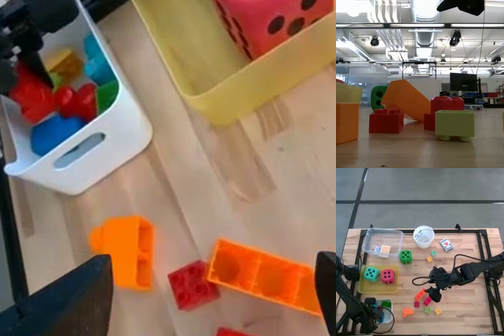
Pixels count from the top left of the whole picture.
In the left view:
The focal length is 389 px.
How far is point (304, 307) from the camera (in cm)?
27.3
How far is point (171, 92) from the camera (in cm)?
41.7
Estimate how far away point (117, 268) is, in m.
0.336
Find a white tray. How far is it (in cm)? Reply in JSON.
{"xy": [87, 152], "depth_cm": 36.5}
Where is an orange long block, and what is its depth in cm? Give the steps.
Position in the image: (265, 277)
Edge pixels: (261, 298), (274, 255)
Size in the image = √((274 − 261)² + (298 − 255)²) = 45 px
Real size ≈ 3.2 cm
Depth = focal length × real size ÷ size in the image = 389 × 3.2 ÷ 45 = 27.7 cm
